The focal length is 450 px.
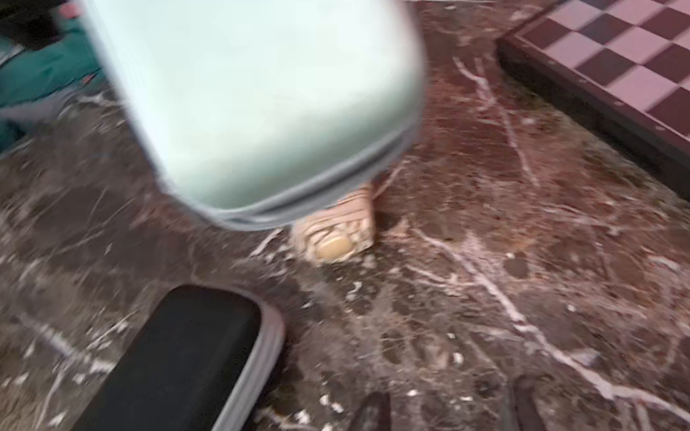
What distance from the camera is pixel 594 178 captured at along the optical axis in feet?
0.880

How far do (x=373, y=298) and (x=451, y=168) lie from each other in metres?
0.105

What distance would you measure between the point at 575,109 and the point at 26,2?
29.5 centimetres

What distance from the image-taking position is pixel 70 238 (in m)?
0.448

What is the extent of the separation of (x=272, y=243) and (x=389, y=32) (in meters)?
0.259

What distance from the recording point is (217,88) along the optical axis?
11.2 centimetres

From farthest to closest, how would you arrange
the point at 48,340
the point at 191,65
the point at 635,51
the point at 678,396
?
the point at 48,340 → the point at 635,51 → the point at 678,396 → the point at 191,65

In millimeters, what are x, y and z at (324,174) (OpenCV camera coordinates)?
(-4, -10, 118)

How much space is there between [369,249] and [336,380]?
7.9 centimetres

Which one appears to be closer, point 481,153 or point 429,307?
point 429,307

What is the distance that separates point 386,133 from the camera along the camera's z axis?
0.115 metres

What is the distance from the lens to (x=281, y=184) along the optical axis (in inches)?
4.57

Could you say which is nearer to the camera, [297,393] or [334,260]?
[297,393]

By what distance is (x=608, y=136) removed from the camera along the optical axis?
0.890 ft

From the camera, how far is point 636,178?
25.6 centimetres

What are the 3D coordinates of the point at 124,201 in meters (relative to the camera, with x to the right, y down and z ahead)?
(-0.190, -0.015, 0.452)

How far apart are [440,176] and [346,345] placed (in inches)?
4.94

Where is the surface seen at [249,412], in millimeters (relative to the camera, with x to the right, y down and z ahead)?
(-45, 93, 261)

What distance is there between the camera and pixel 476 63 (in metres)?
0.378

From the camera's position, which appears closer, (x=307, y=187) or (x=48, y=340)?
(x=307, y=187)

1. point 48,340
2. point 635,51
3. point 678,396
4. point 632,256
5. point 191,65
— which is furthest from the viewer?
point 48,340

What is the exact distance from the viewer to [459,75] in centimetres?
37.8

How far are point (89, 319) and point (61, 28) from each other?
0.807 feet
